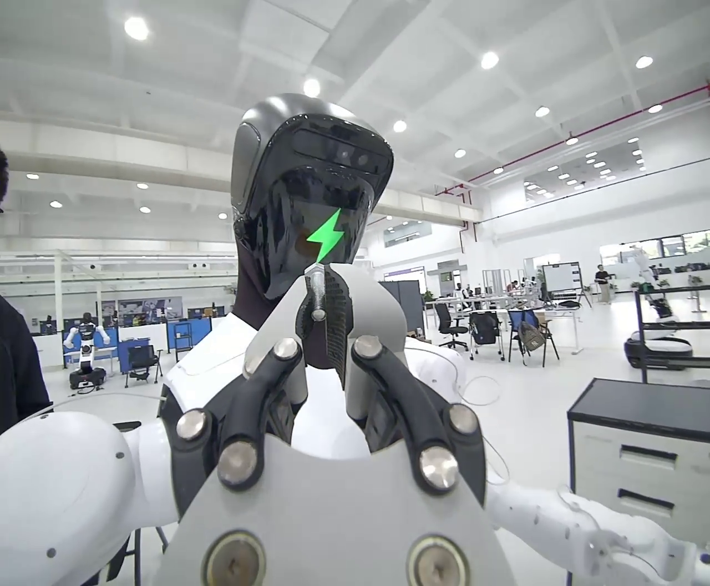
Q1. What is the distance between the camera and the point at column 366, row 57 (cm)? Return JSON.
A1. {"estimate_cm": 367.0}

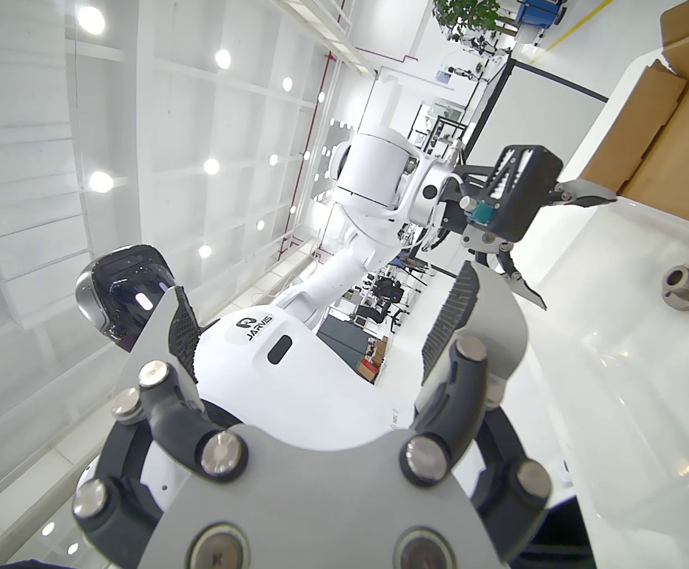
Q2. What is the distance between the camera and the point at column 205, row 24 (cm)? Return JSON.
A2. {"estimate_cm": 332.0}

